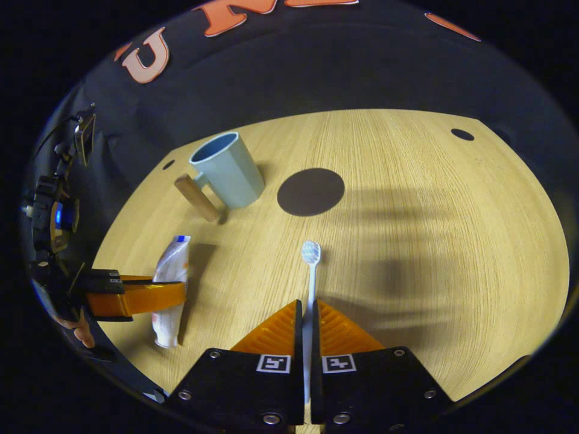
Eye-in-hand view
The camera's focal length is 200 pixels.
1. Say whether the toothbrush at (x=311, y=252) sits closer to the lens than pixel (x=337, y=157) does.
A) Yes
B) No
A)
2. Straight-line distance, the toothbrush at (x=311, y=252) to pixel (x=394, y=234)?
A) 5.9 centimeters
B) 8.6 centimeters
B)
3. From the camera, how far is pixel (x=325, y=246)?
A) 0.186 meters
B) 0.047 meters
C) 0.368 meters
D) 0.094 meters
A)
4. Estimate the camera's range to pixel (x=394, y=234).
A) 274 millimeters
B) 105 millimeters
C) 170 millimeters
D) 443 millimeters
C)
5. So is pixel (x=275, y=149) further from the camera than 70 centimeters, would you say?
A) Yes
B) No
B)
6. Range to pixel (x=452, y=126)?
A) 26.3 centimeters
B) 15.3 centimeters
A)
